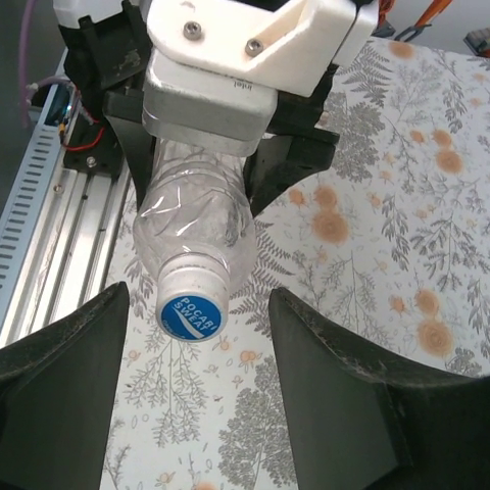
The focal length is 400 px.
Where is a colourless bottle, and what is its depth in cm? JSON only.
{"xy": [195, 219], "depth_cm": 18.7}
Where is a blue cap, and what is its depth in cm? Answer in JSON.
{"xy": [190, 314], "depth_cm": 15.9}
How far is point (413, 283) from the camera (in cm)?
48.2
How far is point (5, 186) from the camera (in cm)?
47.6
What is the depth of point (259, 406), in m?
0.407
